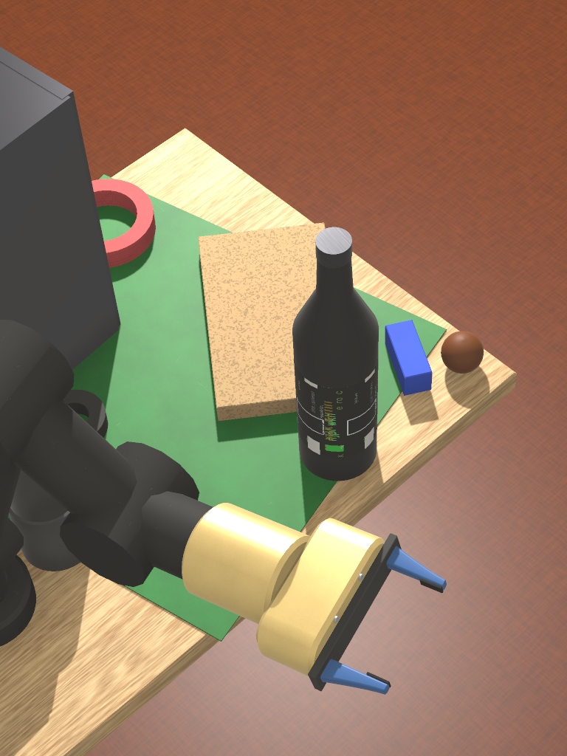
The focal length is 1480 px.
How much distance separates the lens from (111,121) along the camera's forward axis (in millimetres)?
3007

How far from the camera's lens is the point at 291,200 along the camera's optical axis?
285.3 centimetres

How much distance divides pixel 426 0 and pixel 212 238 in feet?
5.853

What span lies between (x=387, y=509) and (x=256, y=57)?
1145mm

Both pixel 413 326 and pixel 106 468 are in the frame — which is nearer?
pixel 106 468

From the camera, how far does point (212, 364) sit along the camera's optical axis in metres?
1.484

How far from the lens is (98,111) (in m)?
3.027

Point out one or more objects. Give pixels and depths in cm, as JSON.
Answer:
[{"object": "bottle", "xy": [336, 368], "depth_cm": 127.9}, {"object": "box", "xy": [256, 314], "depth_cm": 152.0}]

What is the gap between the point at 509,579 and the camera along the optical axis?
2337 millimetres

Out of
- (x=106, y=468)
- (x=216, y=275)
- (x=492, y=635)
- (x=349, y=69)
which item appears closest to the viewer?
(x=106, y=468)

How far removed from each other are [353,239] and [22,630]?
157.4cm

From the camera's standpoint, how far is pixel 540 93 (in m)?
3.005

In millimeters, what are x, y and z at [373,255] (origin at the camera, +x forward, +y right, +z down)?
(2760, 169, -230)

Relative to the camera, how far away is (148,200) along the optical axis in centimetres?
162.4

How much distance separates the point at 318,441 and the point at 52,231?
315 mm

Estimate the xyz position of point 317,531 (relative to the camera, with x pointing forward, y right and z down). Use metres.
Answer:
(1.007, 0.023, 0.104)

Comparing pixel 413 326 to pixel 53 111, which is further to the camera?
pixel 413 326

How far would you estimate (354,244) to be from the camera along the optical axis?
2.778 m
